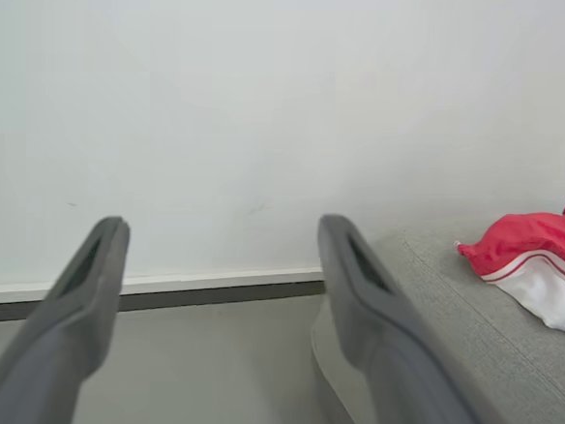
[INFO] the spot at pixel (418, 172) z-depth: 933 millimetres.
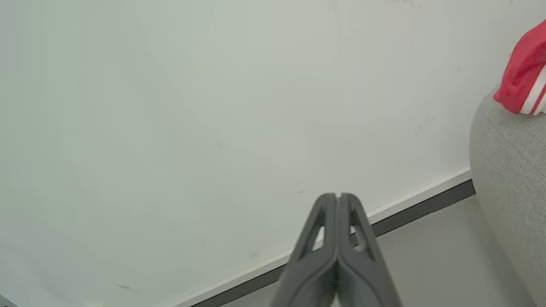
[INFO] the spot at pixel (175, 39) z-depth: 666 millimetres.
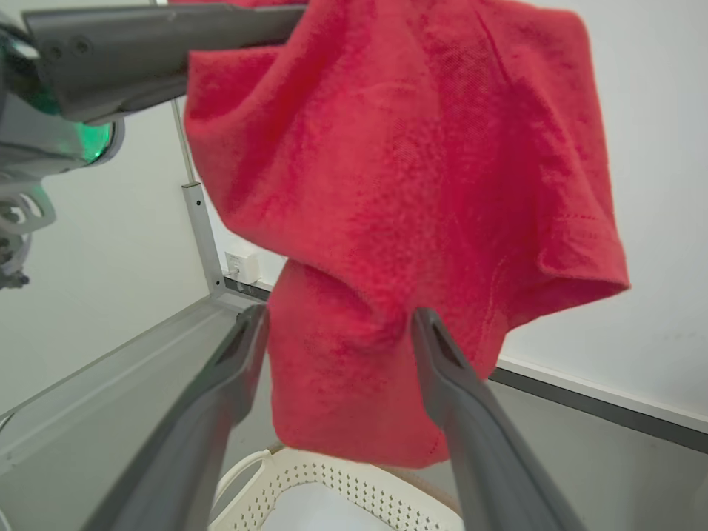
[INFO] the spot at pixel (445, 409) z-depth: 81 millimetres.
